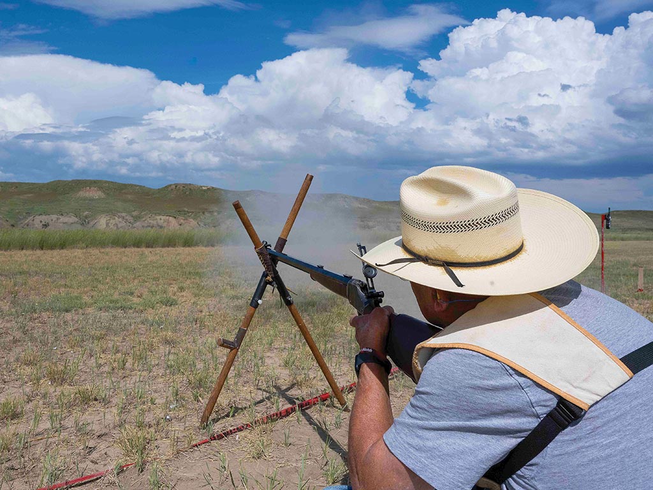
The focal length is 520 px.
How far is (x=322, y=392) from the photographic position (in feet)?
16.3

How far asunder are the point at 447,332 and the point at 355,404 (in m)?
0.54

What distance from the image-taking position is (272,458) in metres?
3.67

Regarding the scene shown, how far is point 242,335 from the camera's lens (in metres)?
3.94

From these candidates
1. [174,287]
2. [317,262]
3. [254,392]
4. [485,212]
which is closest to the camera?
[485,212]

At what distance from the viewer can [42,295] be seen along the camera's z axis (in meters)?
9.95

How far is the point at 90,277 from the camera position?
40.8 feet

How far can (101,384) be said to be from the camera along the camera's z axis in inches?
193

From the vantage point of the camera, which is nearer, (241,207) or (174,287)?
(241,207)

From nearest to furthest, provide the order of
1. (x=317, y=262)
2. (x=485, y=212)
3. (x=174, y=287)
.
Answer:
(x=485, y=212), (x=317, y=262), (x=174, y=287)

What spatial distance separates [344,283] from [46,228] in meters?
43.5

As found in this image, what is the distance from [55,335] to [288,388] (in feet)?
11.8

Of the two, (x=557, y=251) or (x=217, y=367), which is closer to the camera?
(x=557, y=251)

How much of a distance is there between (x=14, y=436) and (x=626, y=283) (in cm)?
1234

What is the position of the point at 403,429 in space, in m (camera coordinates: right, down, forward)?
(0.23, 0.55, 1.58)

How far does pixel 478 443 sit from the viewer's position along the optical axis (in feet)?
4.80

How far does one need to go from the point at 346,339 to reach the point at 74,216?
44474 millimetres

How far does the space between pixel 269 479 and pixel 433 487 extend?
2.11 meters

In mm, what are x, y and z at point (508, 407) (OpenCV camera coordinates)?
(500, 445, 1436)

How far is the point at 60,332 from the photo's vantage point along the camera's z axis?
695 cm

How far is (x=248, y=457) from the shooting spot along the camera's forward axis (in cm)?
365

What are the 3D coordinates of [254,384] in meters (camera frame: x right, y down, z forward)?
(-0.70, 1.36, 5.09)

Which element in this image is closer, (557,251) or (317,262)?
(557,251)
